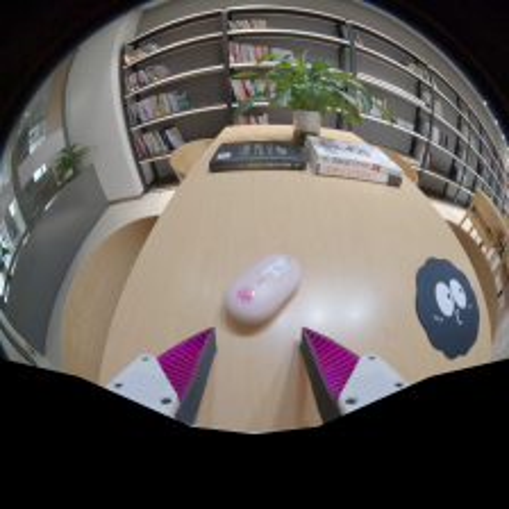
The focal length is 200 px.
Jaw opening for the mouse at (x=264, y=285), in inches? 2.2 in.
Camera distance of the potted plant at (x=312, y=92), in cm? 37.9 cm.
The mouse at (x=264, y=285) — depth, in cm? 20.8 cm.
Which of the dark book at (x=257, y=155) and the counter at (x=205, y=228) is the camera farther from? The dark book.
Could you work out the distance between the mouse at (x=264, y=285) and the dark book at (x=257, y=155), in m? 0.381 m.
